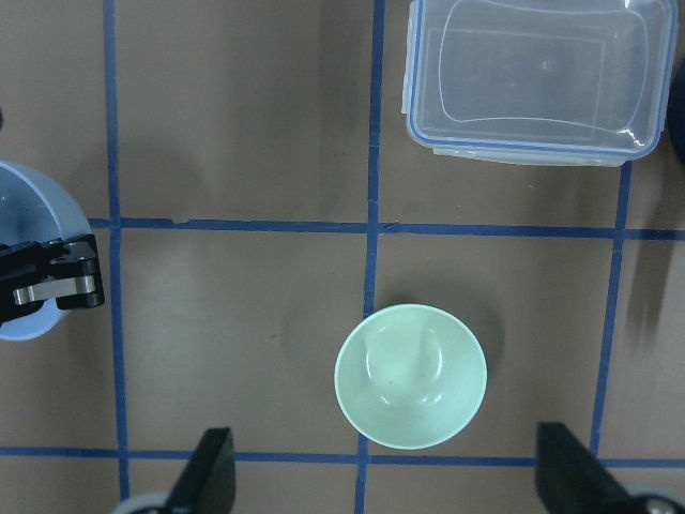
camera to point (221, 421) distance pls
Roughly 508 millimetres from the viewpoint.
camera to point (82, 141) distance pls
Roughly 465 millimetres from the viewpoint.
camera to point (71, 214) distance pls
Roughly 386 millimetres from the viewpoint.
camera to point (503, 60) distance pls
Roughly 387 millimetres from the viewpoint.
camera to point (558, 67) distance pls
Roughly 389 millimetres from the viewpoint.
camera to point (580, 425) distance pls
Roughly 508 millimetres from the viewpoint.
